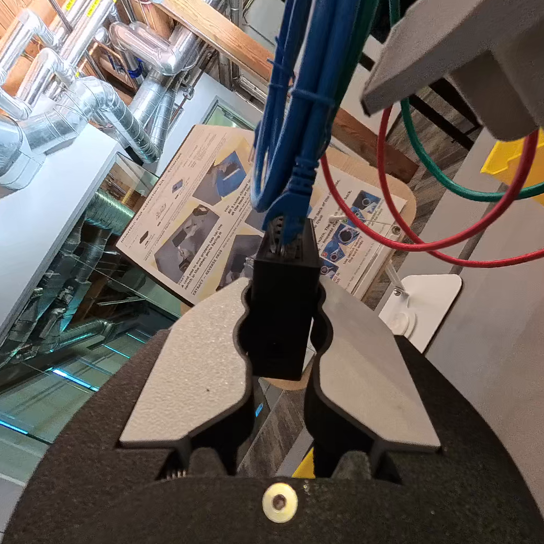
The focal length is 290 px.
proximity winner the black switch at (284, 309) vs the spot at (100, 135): black switch at (284, 309)
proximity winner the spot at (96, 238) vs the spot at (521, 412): spot at (521, 412)
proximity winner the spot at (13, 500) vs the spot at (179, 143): spot at (13, 500)
